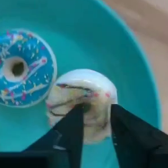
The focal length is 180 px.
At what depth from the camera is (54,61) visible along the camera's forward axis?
11.5cm

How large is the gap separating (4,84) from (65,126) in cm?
5.7

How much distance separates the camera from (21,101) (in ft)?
0.370

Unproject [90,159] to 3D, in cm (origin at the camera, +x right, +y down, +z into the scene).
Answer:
(0.5, 5.7, 13.9)

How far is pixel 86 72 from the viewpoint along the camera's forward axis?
110 millimetres

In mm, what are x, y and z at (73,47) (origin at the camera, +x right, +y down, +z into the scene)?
(-7, -24, 123)

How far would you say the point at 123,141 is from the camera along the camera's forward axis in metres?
0.084

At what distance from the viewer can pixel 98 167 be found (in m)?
0.139

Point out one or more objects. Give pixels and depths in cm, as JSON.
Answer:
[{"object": "small white-iced donut", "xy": [72, 95], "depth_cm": 10.5}, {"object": "blue-iced donut", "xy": [16, 67], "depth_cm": 11.7}]

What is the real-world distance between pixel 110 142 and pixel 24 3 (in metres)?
0.113

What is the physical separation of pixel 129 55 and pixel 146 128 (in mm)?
55

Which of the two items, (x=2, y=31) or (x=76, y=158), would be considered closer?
(x=76, y=158)

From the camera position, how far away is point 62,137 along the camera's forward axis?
0.065 metres

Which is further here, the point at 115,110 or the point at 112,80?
the point at 112,80

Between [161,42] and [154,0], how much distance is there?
0.099ft

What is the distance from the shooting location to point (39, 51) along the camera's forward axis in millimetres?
111

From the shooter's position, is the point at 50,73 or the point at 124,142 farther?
the point at 50,73

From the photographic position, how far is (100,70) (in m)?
0.124
